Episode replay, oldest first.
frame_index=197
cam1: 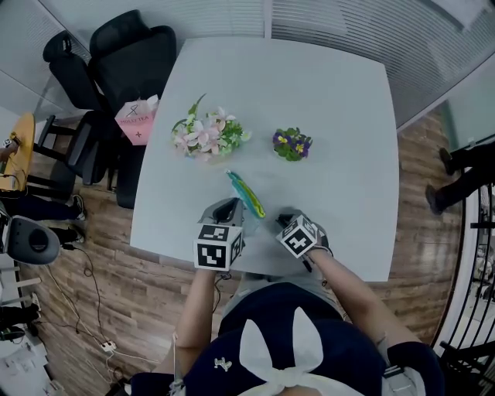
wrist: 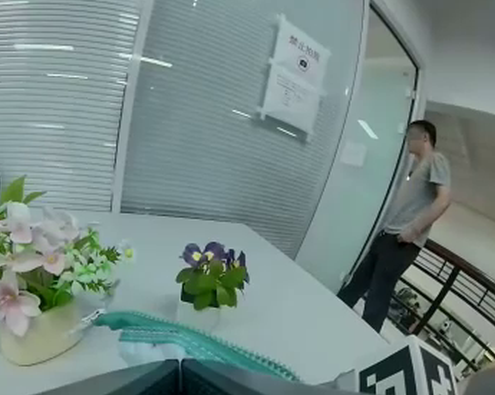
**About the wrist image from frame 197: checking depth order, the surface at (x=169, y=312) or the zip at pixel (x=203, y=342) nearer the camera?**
zip at pixel (x=203, y=342)

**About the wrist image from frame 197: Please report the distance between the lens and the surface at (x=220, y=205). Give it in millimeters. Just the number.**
992

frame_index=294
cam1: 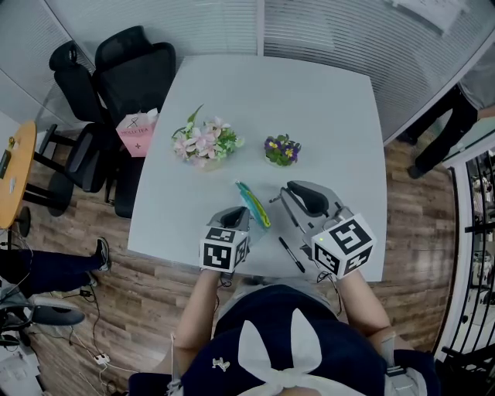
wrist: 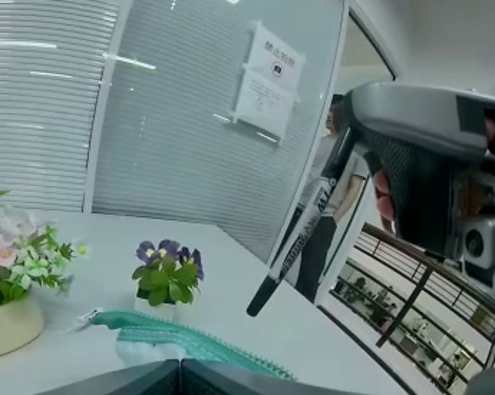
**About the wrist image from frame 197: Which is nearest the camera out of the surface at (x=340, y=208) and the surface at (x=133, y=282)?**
surface at (x=133, y=282)

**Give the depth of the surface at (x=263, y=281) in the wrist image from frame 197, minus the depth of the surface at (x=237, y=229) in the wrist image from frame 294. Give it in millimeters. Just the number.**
-630

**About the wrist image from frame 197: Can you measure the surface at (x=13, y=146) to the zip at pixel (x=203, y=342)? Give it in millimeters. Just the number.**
864

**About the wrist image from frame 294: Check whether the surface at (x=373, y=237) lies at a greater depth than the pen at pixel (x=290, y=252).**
Yes

